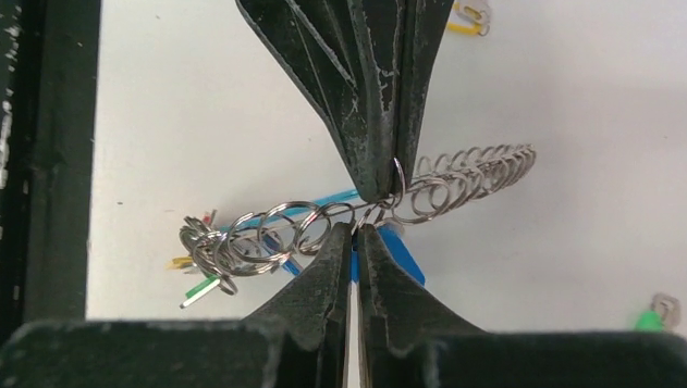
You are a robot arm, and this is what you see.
<question>How far is the point at (93, 198) from me, looking through this camera (millimetres)? Digits only.</question>
<answer>257</answer>
<question>What depth would a depth sensor at the camera report for the point at (82, 255) (millimetres)? Digits only.</question>
<answer>259</answer>
<question>What's the camera depth reading for the point at (448, 71) (millimetres)? Digits only.</question>
<answer>324</answer>
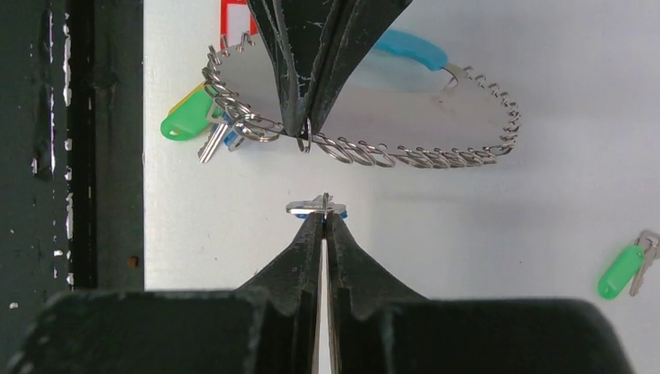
<question>How far is the point at (177, 23) from me, looking through this camera (millimetres)? Digits only.</question>
<answer>233</answer>
<question>What depth would a depth sensor at the camera report for the point at (69, 120) (millimetres)? Digits only.</question>
<answer>225</answer>
<question>What's the camera depth reading for the point at (80, 116) (millimetres)? Digits only.</question>
<answer>230</answer>
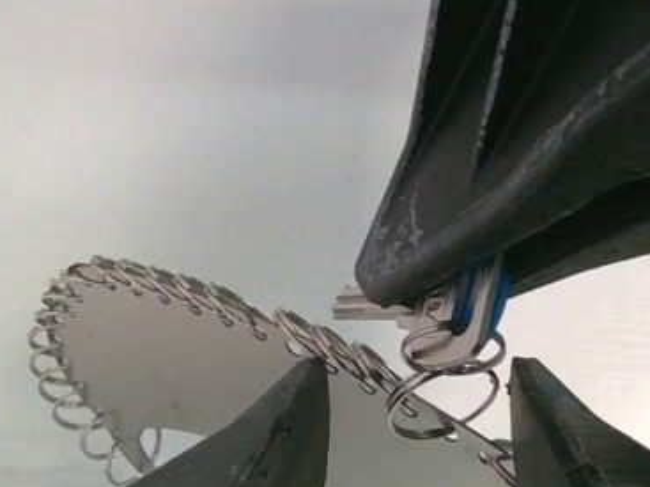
<question>How far is the point at (319, 413) from me, looking through this camera (millimetres)? Digits only.</question>
<answer>127</answer>
<question>What depth would a depth sensor at the camera report for the point at (394, 406) (millimetres)? Digits only.</question>
<answer>147</answer>
<question>What's the camera depth reading for the point at (434, 367) (millimetres)? Digits only.</question>
<answer>128</answer>
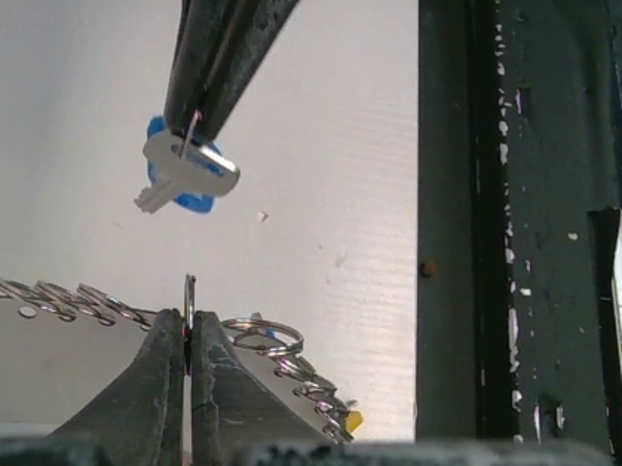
<question>How far is the point at (385, 147) from me, looking through this camera (millimetres)? Digits only.</question>
<answer>312</answer>
<question>What depth would a depth sensor at the camera report for the point at (30, 92) (millimetres)? Digits only.</question>
<answer>276</answer>
<question>What's the camera depth reading for the point at (172, 34) (millimetres)? Digits only.</question>
<answer>307</answer>
